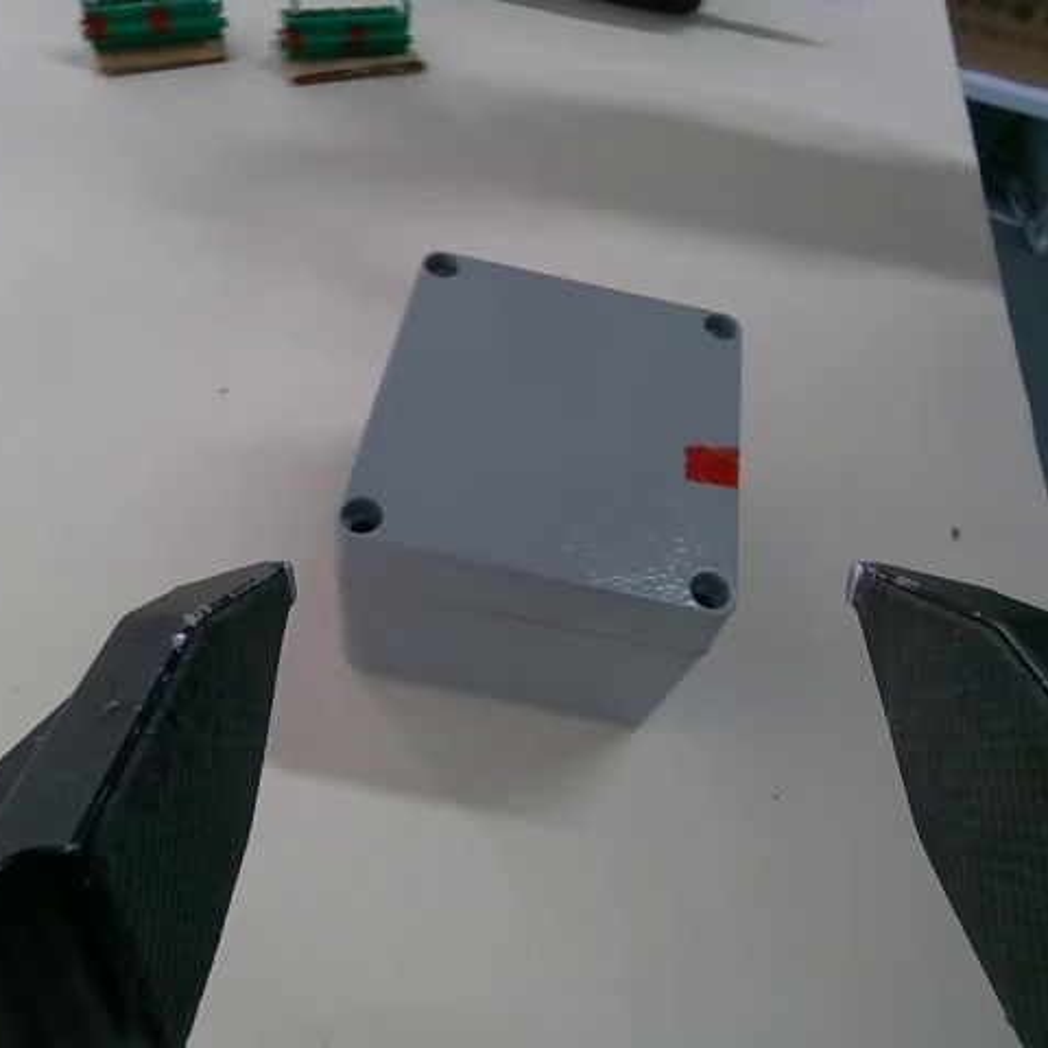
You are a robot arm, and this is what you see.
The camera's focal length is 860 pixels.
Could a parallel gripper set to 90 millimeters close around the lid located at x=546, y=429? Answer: yes
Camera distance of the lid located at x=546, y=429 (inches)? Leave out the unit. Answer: 6.5
